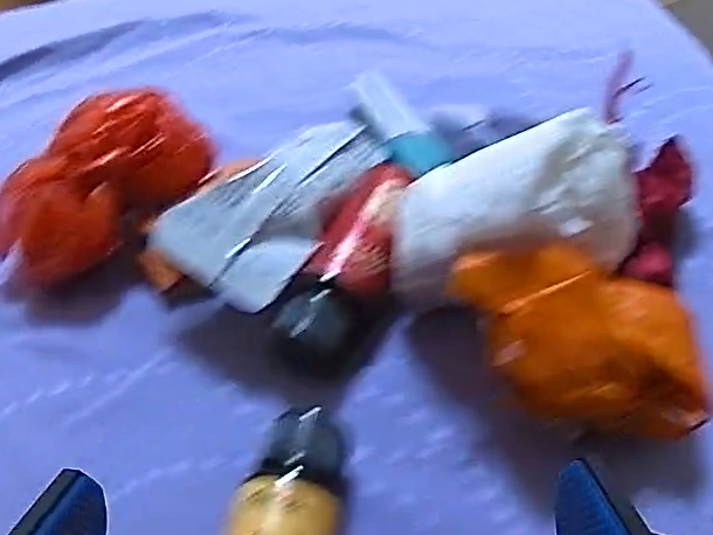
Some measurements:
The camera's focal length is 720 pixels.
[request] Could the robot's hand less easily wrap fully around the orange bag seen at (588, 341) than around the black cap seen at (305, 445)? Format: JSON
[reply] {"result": "yes"}
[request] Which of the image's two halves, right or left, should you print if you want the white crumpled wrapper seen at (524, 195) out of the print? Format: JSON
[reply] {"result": "left"}
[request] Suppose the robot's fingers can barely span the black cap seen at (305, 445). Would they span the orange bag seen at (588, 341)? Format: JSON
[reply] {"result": "no"}
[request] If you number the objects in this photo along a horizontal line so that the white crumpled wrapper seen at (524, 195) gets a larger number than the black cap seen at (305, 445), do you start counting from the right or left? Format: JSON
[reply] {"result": "left"}
